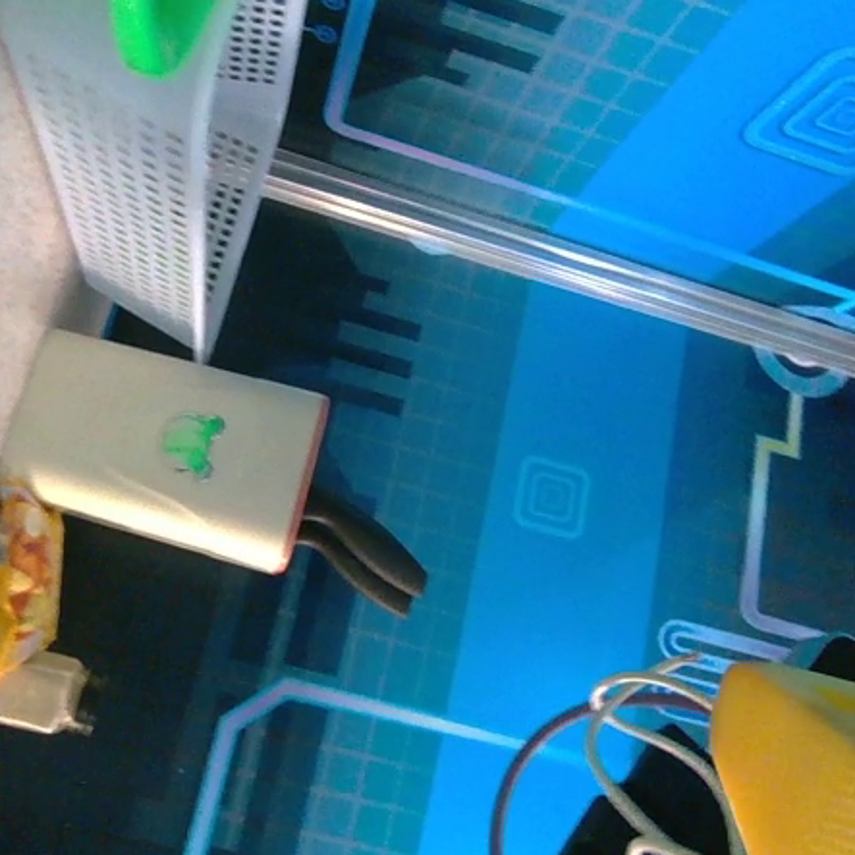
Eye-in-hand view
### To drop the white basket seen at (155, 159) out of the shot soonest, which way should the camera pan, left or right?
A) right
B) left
A

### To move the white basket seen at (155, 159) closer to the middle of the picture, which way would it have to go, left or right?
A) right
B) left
A

